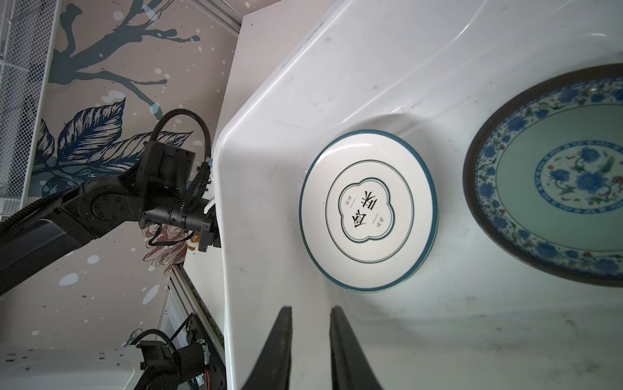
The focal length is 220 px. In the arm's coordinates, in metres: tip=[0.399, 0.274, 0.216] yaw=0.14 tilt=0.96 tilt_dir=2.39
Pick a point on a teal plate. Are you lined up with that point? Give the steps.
Teal plate: pixel (543, 168)
Spot straight below the gripper: (428, 273)
Gap right in the image ≈ 0.101 m
Gap up in the image ≈ 0.087 m
Image right, in the arm's axes = (cos(yaw), sin(yaw)) = (cos(0.14), sin(0.14)) = (0.990, 0.140)
Image up, in the arm's axes = (-sin(yaw), cos(yaw)) = (-0.140, 0.990)
Move = gap right × image right + gap up × image up = 0.101 × (0.990, 0.140) + 0.087 × (-0.140, 0.990) = (0.088, 0.100) m
Target = tip + move = (0.399, 0.274) + (0.088, 0.100) = (0.487, 0.374) m
Distance to move = √(0.088² + 0.100²) = 0.133 m
Lined up (within 0.02 m)? 0.133 ≥ 0.02, so no
